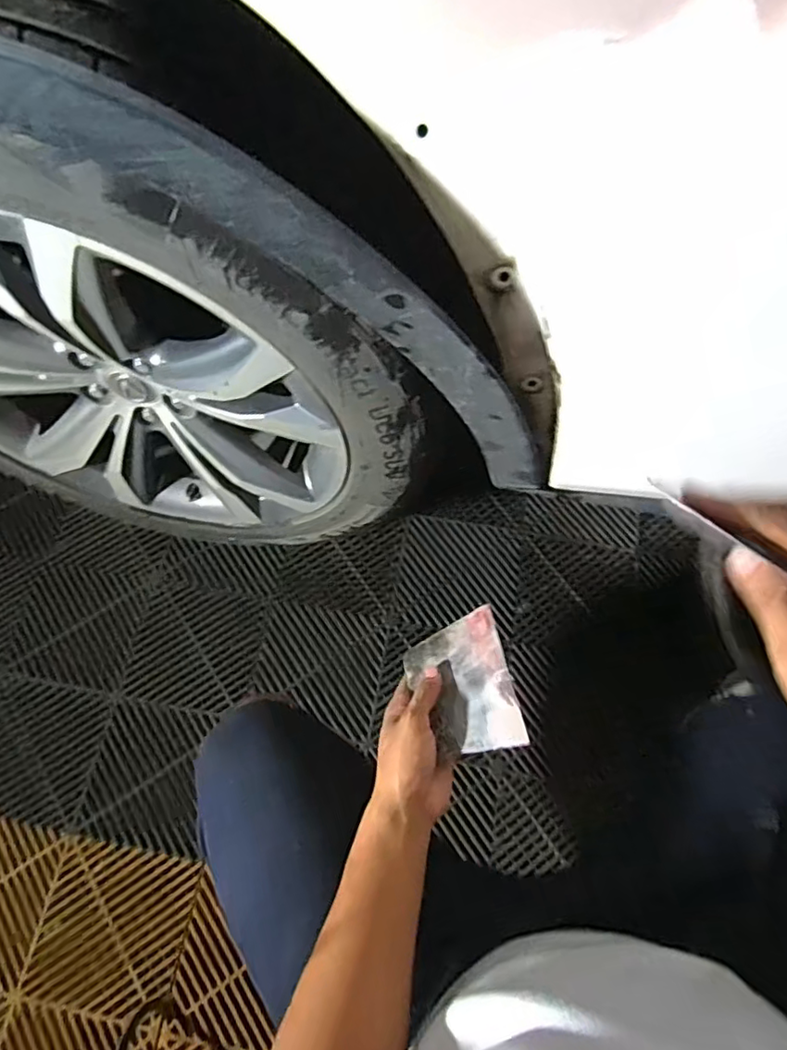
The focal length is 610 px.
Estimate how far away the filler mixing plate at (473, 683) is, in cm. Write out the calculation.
Endpoints: (476, 608), (519, 748)
Actual size ≈ 13.9 cm
Size in pixels = √((519 − 476)² + (748 − 608)²) = 146 px
Depth = focal length × actual size ÷ size in pixels = 610 × 13.9 ÷ 146 = 58.1 cm
